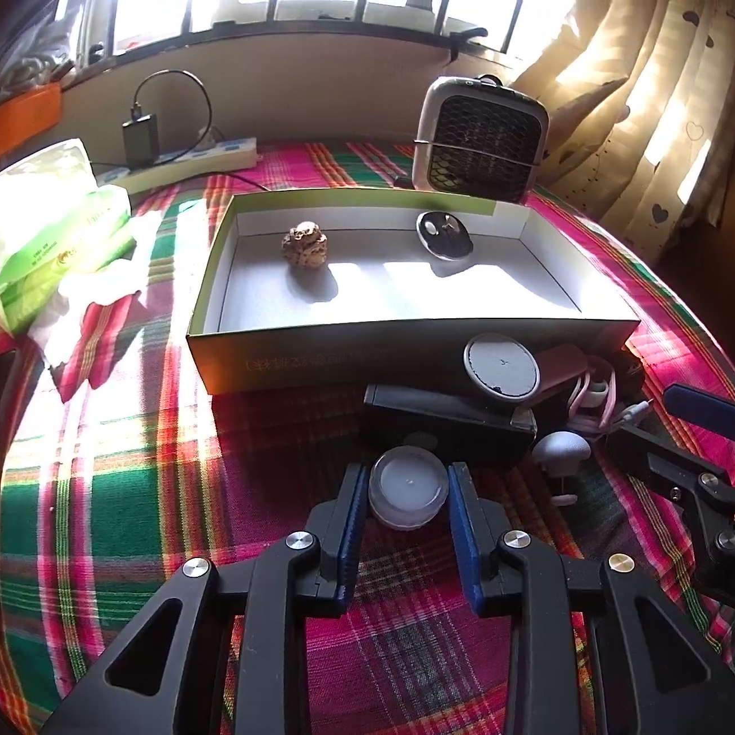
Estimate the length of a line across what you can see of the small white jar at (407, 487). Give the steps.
Physical span ≈ 2.9 cm
Edges: (404, 530), (411, 446)
Span in the image = √((411 − 404)² + (530 − 446)²) = 84 px
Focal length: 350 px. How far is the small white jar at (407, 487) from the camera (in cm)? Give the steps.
Distance = focal length × physical span ÷ span in the image = 350 × 2.9 ÷ 84 = 12.1 cm
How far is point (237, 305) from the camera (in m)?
0.171
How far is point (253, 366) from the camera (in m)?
0.128
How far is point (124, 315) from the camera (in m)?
0.156
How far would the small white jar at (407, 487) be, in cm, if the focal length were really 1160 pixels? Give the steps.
Distance = focal length × physical span ÷ span in the image = 1160 × 2.9 ÷ 84 = 40.0 cm
